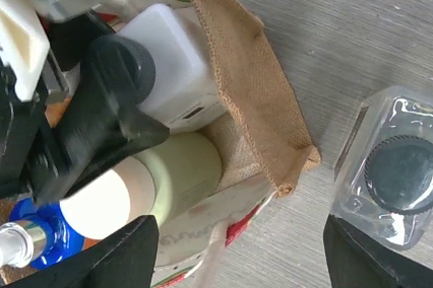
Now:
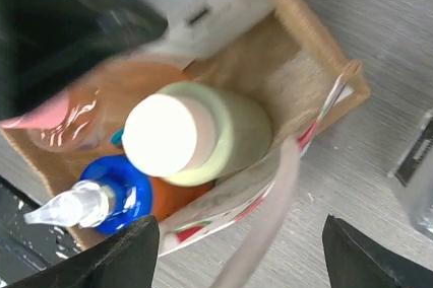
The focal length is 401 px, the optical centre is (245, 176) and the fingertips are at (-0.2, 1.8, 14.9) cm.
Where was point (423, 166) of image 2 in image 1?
[345, 161]
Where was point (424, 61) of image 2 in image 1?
[353, 52]
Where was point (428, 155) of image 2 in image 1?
[350, 149]
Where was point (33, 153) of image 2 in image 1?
out of view
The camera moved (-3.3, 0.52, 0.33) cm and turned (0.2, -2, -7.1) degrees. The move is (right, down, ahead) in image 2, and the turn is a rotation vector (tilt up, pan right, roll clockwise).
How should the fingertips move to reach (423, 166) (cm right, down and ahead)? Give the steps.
Same point in image 1: (345, 161)
Lens distortion: small
Corrected for the turn = (345, 161) rotated by (-0.2, 2, 7.1) degrees = (361, 176)
Shift in x = 361 - 423 = -62 px
Pixels from centre = 361 - 245 = 116 px
Depth = (focal length * move right - pixels from centre * move ahead) / shift = (401 * (-3.3) - 116 * 0.33) / (-62) = (-1323.3 - 38.28) / (-62) = -1361.58 / (-62) = 22.0 cm
Right of the camera = (x - centre x) * depth / focal length = (423 - 245) * 22.0 / 401 = 9.8 cm
Down from the camera = (y - centre y) * depth / focal length = (166 - 176) * 22.0 / 401 = -0.5 cm
Offset = (right, down, depth) - fingertips = (9.8, -0.5, 22.0) - (-0.2, 1.8, 14.9) = (10.0, -2.3, 7.1) cm
Between the fingers? no
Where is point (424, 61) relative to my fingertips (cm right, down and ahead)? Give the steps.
Same point in image 1: (353, 52)
Lens distortion: small
Corrected for the turn = (353, 52) rotated by (-0.2, 2, 7.1) degrees = (383, 68)
Shift in x = 383 - 424 = -41 px
Pixels from centre = 383 - 245 = 138 px
Depth = (focal length * move right - pixels from centre * move ahead) / shift = (401 * (-3.3) - 138 * 0.33) / (-41) = (-1323.3 - 45.54) / (-41) = -1368.84 / (-41) = 33.4 cm
Right of the camera ≈ 15.0 cm
Down from the camera ≈ -9.8 cm
Offset = (right, down, depth) - fingertips = (15.0, -9.8, 33.4) - (-0.2, 1.8, 14.9) = (15.2, -11.6, 18.5) cm
Between the fingers? no
